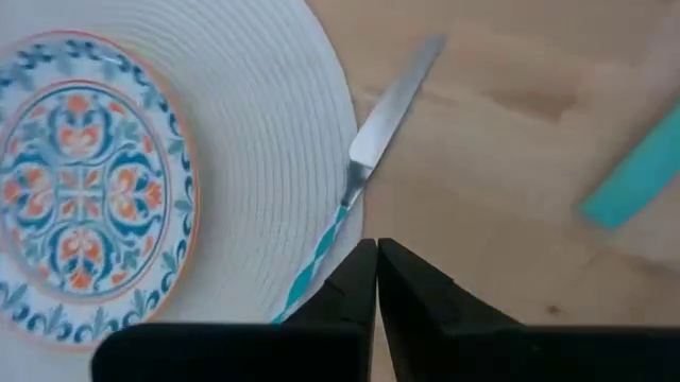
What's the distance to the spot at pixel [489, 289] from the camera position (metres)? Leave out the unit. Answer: 0.187
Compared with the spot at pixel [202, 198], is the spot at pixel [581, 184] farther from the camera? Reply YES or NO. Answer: NO
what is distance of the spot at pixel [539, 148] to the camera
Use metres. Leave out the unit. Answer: 0.178
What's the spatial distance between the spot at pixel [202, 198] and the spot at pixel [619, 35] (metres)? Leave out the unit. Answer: 0.243
